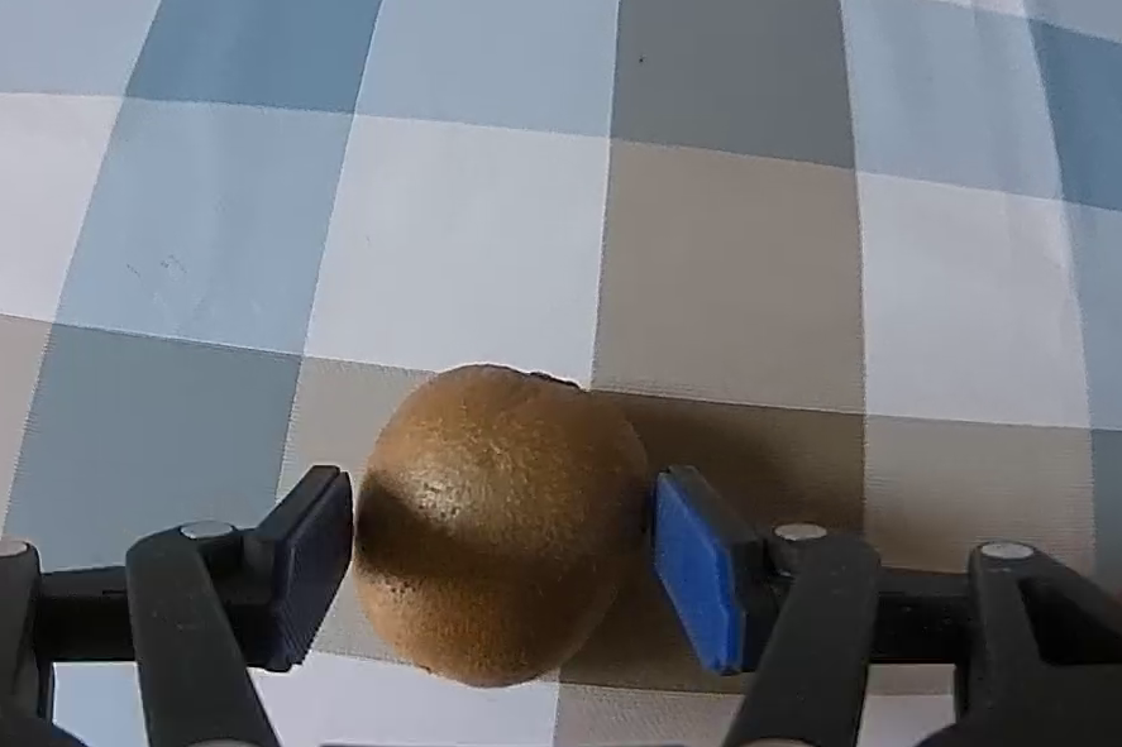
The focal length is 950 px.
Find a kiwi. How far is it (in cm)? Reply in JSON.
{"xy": [500, 502], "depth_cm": 14.4}
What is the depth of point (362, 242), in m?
0.22
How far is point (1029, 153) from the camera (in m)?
0.23
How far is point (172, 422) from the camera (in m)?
0.20
